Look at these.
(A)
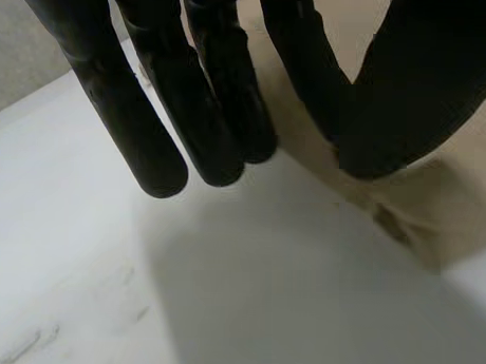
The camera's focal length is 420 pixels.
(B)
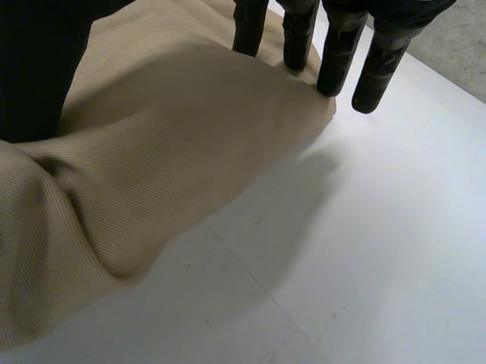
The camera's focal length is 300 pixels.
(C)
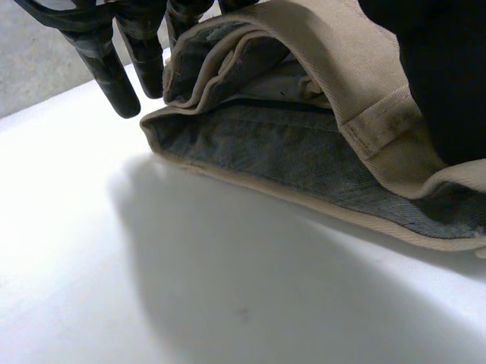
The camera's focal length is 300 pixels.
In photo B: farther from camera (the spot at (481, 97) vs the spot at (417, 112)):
The spot at (481, 97).
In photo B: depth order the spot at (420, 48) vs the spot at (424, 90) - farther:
The spot at (420, 48).
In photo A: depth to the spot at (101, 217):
302 millimetres.
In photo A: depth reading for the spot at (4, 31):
601 millimetres.
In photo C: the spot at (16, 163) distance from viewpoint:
353 millimetres.
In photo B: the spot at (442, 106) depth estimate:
403 millimetres.
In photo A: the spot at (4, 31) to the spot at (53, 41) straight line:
60 millimetres.
